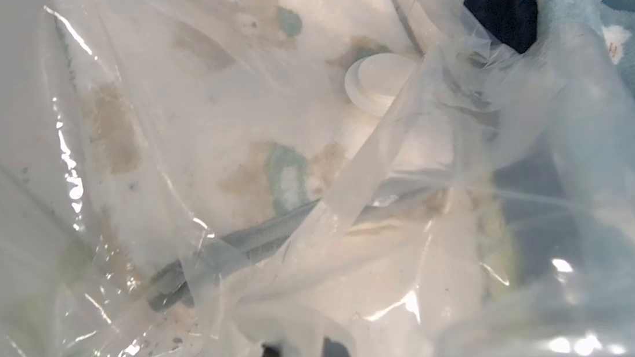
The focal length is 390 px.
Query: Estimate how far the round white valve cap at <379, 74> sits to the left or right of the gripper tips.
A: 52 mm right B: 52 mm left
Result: A
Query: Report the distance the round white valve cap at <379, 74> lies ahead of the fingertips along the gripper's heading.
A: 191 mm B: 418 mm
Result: A
